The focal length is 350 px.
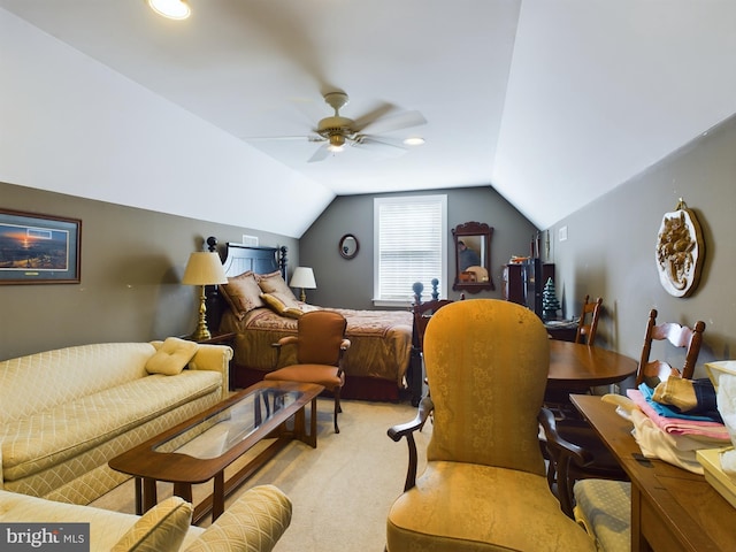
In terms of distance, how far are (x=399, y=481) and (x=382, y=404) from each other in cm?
134

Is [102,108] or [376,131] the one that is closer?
[102,108]

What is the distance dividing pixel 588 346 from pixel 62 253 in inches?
160

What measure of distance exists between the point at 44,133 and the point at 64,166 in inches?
11.9

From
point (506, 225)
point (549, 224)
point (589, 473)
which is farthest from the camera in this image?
point (506, 225)

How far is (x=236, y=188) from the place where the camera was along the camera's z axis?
4273mm

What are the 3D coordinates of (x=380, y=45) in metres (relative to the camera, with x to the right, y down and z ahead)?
(0.07, -1.41, 2.16)

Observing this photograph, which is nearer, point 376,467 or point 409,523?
point 409,523

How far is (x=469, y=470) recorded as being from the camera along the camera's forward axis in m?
1.52

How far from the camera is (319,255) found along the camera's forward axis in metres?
6.57

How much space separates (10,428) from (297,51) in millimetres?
2712

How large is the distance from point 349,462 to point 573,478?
56.9 inches

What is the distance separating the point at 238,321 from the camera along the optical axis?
4086 mm

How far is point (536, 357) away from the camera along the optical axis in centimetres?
161

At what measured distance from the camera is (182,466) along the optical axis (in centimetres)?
161

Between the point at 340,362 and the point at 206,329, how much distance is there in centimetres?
164

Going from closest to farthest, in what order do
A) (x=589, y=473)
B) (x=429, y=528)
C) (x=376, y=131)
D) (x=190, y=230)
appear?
(x=429, y=528)
(x=589, y=473)
(x=376, y=131)
(x=190, y=230)

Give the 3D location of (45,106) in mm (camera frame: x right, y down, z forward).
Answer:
(-2076, -1091, 2273)

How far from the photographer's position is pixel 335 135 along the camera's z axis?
9.14 ft

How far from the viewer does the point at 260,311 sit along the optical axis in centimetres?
430

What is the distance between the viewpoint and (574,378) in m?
1.83

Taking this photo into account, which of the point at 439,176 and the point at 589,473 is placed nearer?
the point at 589,473

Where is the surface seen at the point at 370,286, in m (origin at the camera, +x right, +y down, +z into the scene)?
(0.05, 0.20, 6.32)
